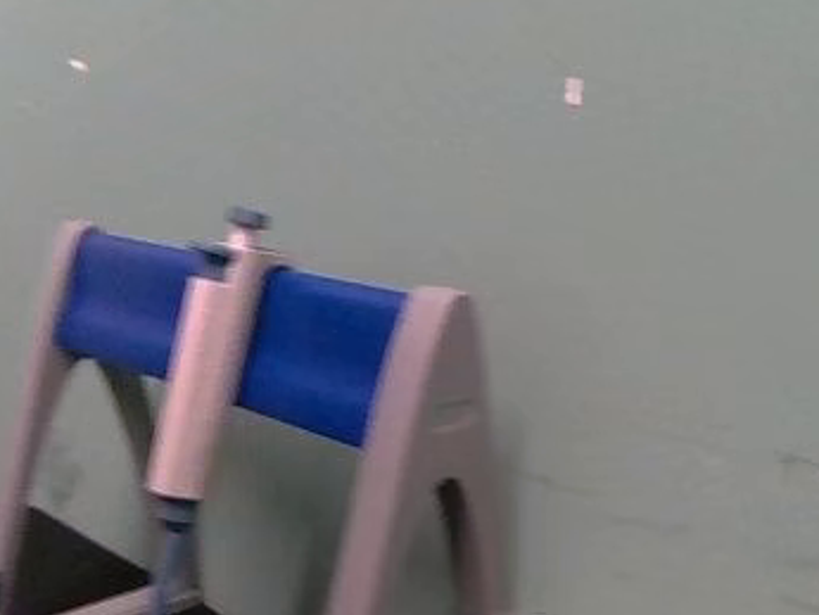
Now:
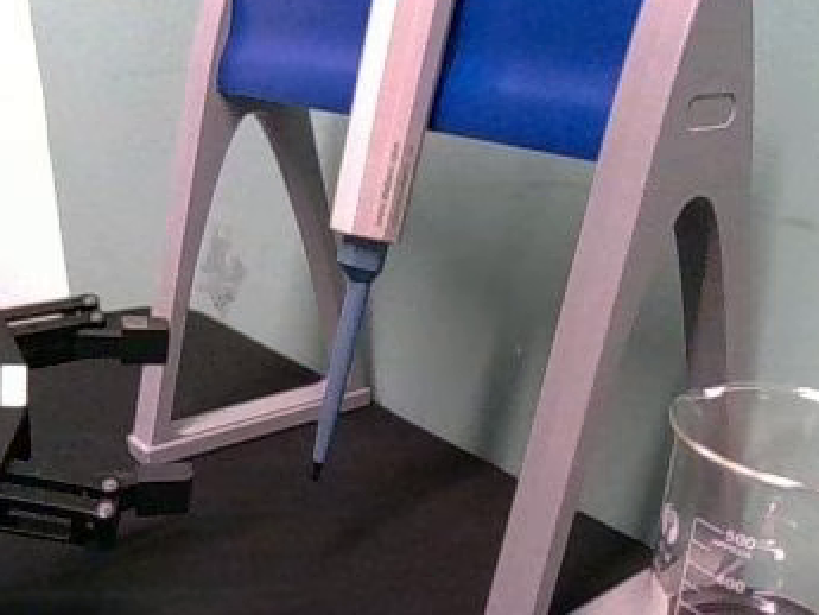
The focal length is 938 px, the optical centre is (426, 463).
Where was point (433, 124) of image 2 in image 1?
[239, 402]
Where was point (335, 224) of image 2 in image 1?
[153, 485]
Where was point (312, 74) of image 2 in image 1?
[139, 344]
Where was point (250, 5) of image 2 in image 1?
[87, 277]
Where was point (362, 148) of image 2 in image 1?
[175, 422]
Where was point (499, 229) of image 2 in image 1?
[309, 460]
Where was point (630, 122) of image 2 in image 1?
[387, 426]
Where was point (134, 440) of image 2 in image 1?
out of view
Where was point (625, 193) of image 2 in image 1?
[385, 481]
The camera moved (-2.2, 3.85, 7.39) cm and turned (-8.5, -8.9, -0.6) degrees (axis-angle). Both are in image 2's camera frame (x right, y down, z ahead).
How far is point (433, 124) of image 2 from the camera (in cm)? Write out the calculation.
In image 1: (239, 402)
Lens distortion: small
With the camera's turn undone = (239, 402) rotated by (8.5, 8.9, 0.6) degrees = (386, 261)
Parallax in y = 261 - 124 = 137 px
Pixels from centre = 261 - 463 = -202 px
Depth = (focal length * move down - pixels from centre * move ahead) / parallax = (938 * 3.85 - (-202) * 7.39) / 137 = (3611.3 - (-1492.78)) / 137 = 5104.08 / 137 = 37.3 cm
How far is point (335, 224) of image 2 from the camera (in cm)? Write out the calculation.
In image 1: (153, 485)
Lens distortion: small
With the camera's turn undone = (153, 485) rotated by (8.5, 8.9, 0.6) degrees = (305, 344)
Parallax in y = 344 - 224 = 120 px
Pixels from centre = 344 - 463 = -119 px
Depth = (focal length * move down - pixels from centre * move ahead) / parallax = (938 * 3.85 - (-119) * 7.39) / 120 = (3611.3 - (-879.41)) / 120 = 4490.71 / 120 = 37.4 cm
